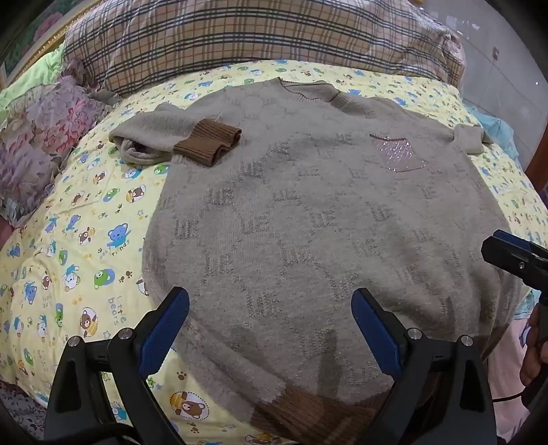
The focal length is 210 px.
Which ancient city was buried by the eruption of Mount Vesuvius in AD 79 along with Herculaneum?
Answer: Pompeii was buried by that eruption.
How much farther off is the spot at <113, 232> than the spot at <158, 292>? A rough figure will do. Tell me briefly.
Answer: Something like 2 inches.
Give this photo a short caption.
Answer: Robot gripper above a laid-out garment
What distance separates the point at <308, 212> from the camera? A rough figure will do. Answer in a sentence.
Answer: The camera is 8 inches from the point at <308, 212>.
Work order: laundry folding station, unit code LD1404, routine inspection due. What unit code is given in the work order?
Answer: LD1404
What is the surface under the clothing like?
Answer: It is a pale yellow fabric printed with small colourful cartoon animals.
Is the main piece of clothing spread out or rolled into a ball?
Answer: Spread out
